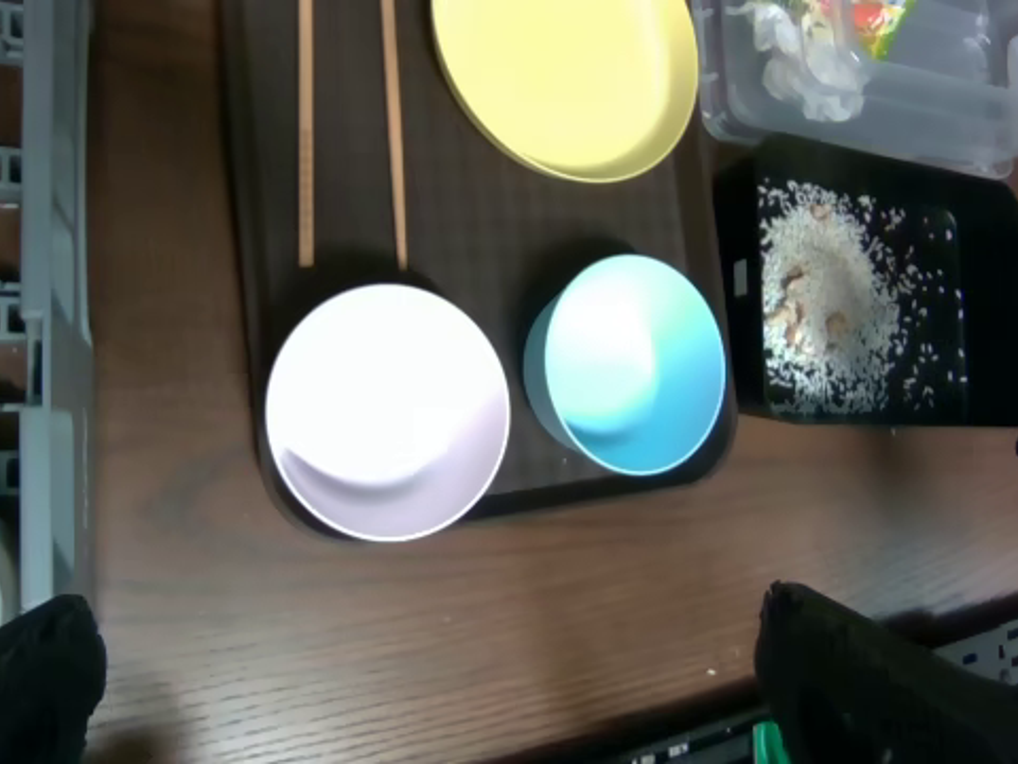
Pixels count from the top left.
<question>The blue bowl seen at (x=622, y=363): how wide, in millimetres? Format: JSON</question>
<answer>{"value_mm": 117}</answer>
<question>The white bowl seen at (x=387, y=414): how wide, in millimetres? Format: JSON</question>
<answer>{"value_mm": 120}</answer>
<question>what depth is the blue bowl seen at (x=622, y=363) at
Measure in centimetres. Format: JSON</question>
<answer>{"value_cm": 41.3}</answer>
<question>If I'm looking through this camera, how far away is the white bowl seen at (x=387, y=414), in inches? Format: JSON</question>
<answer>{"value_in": 14.3}</answer>
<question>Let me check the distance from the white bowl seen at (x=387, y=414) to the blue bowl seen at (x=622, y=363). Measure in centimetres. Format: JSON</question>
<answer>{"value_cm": 15.0}</answer>
